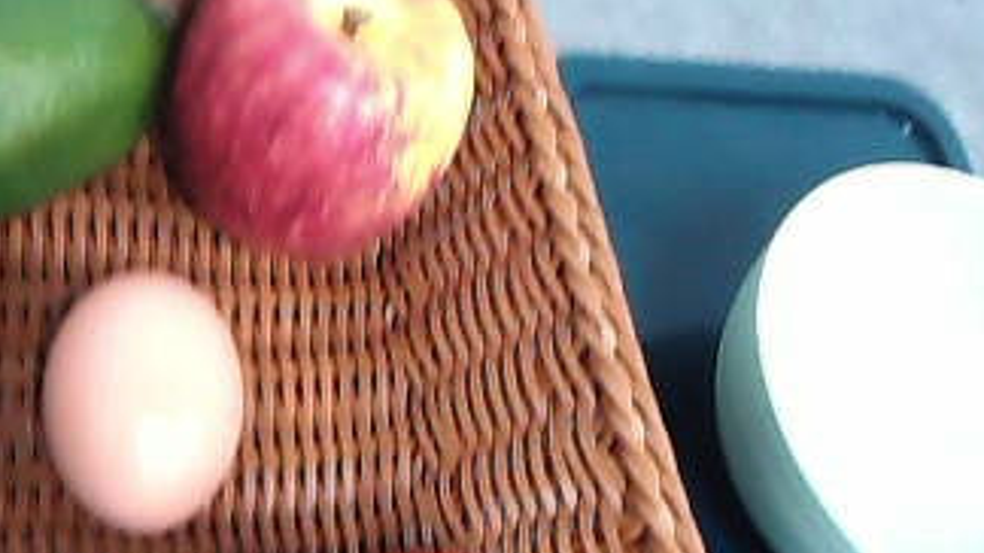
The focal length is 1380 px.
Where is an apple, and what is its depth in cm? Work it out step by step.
Pixel: (320, 98)
Endpoints: (184, 51), (458, 143)
Size in pixels = √((458 - 184)² + (143 - 51)²) = 289 px
Physical size ≈ 6.7 cm
Distance from the camera = focal length × physical size / size in pixels = 1380 × 6.7 / 289 = 32.0 cm
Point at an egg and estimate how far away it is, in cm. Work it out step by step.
Pixel: (147, 378)
Endpoints: (144, 271), (144, 533)
Size in pixels = 533 - 271 = 262 px
Physical size ≈ 5.9 cm
Distance from the camera = focal length × physical size / size in pixels = 1380 × 5.9 / 262 = 31.1 cm
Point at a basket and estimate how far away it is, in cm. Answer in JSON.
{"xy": [451, 396], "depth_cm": 34.6}
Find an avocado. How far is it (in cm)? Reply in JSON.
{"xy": [4, 83], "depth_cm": 29.6}
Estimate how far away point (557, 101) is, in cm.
34.7
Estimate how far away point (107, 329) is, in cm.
29.7
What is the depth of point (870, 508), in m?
0.399
